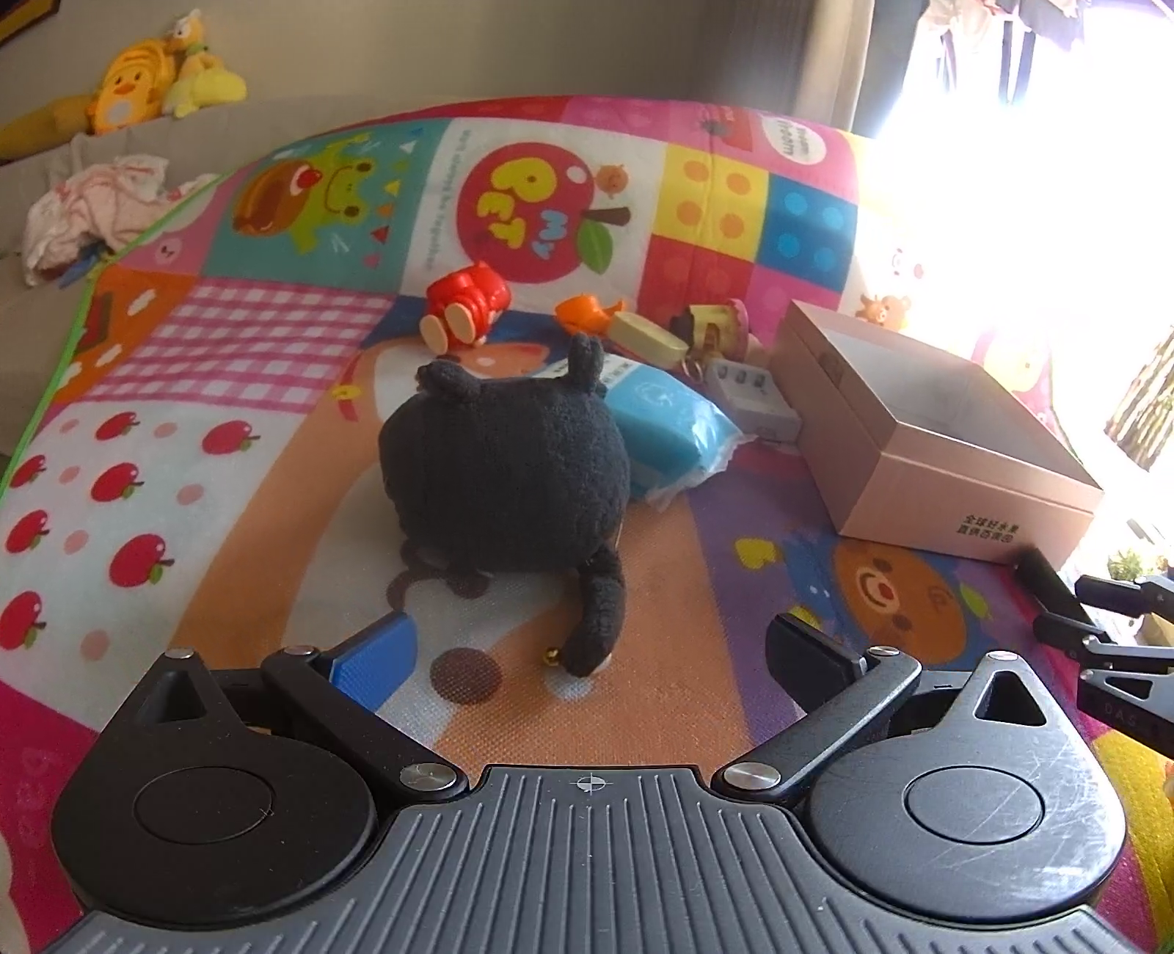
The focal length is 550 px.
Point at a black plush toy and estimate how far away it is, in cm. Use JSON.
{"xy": [505, 478], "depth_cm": 16.8}
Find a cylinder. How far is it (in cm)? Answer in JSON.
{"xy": [1046, 586], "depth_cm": 23.4}
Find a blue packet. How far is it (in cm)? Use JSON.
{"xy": [668, 425], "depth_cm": 22.6}
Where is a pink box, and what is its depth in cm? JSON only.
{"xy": [932, 447], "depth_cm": 22.6}
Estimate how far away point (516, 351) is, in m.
0.364
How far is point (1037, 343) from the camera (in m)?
0.503
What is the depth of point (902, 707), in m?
0.083
